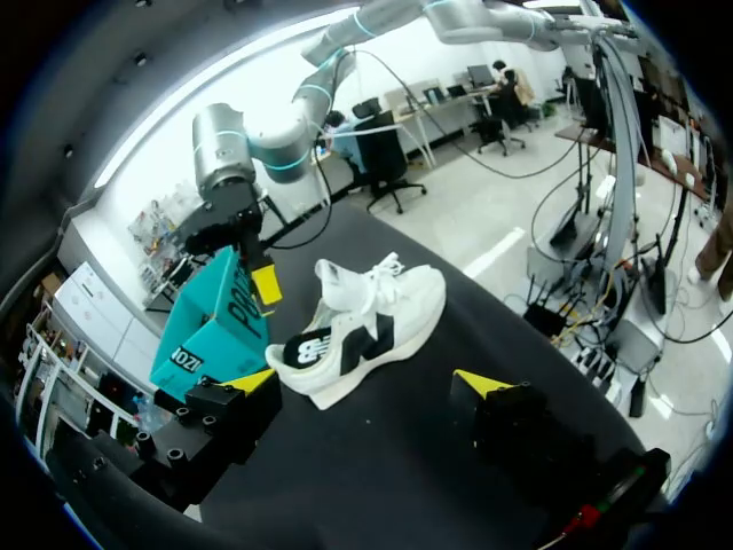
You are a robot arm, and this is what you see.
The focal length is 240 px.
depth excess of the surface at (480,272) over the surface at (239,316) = 0.9 m.
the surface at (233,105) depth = 2.1 m.
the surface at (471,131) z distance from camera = 3.3 m.
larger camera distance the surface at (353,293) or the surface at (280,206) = The surface at (280,206).
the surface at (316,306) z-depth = 0.5 m.
